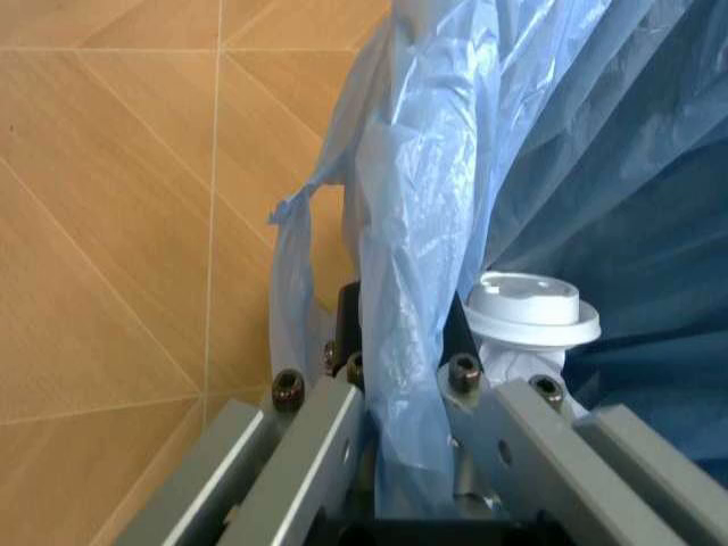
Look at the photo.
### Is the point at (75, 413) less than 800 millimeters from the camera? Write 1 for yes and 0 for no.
1

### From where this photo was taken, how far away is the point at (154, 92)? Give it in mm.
Approx. 526 millimeters.

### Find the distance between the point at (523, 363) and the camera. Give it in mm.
Approx. 210 millimeters.

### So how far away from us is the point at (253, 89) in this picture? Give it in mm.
Approx. 547 millimeters.

